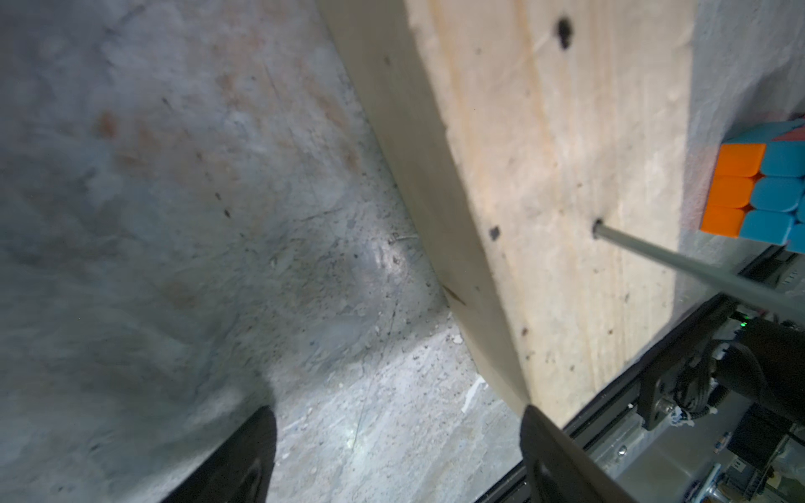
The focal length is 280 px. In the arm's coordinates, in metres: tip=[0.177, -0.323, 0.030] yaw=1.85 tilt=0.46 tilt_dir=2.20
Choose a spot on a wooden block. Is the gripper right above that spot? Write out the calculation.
Wooden block: at (526, 103)
Going straight down, the gripper lands at: (375, 375)
Gap right in the picture ≈ 0.020 m
Gap up in the picture ≈ 0.088 m
Picture right, in the arm's axes = (cos(yaw), sin(yaw)) = (cos(1.85), sin(1.85)) = (-0.276, 0.961)
Picture up, in the arm's axes = (-sin(yaw), cos(yaw)) = (-0.961, -0.276)
Move = gap right × picture right + gap up × picture up = 0.020 × (-0.276, 0.961) + 0.088 × (-0.961, -0.276) = (-0.090, -0.005) m
Target = tip + move = (0.177, -0.323) + (-0.090, -0.005) = (0.087, -0.328) m
Length of the move = √((-0.090)² + (-0.005)²) = 0.090 m
Lined up (within 0.02 m)? 0.090 ≥ 0.02, so no
